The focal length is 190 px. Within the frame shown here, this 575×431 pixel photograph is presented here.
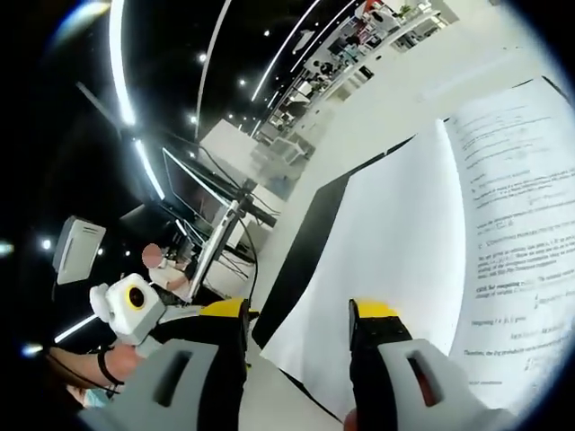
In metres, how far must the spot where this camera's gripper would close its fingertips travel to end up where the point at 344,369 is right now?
0.067

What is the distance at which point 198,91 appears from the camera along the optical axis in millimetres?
2642

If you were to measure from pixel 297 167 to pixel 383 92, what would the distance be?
2.995 m

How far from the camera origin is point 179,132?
3.129 meters

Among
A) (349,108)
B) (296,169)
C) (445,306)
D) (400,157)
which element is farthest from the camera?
(296,169)

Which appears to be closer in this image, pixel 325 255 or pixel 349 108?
pixel 325 255

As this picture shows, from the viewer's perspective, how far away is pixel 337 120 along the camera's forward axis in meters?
0.679

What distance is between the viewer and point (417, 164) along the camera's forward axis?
0.557 ft

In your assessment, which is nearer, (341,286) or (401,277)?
(401,277)

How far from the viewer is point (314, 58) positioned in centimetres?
372.2

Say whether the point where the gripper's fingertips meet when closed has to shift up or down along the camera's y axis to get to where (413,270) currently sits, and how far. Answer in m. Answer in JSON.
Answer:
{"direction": "up", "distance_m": 0.024}

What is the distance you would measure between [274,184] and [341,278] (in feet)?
13.154

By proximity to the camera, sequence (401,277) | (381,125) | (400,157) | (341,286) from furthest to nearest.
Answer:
(381,125), (400,157), (341,286), (401,277)

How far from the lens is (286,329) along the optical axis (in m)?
0.209

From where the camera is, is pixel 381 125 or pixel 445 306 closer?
pixel 445 306

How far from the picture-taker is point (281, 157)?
334.2 centimetres

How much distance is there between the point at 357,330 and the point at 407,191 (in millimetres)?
148

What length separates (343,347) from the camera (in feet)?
0.419

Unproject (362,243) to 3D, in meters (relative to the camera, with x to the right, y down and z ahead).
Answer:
(0.071, 0.025, 0.190)

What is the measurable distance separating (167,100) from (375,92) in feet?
11.320

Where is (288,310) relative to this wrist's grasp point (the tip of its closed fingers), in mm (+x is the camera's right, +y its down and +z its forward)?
(-12, 59, 108)

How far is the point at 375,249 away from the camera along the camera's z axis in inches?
6.63

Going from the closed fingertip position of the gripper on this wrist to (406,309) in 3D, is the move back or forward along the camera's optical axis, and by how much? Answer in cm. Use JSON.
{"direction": "back", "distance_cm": 2.2}

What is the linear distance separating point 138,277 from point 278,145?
3.292m

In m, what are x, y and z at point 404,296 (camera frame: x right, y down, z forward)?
(0.078, 0.055, 0.111)

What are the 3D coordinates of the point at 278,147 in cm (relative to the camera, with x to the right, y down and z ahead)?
(-27.4, -126.9, 316.9)

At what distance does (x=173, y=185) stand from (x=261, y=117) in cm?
477.0
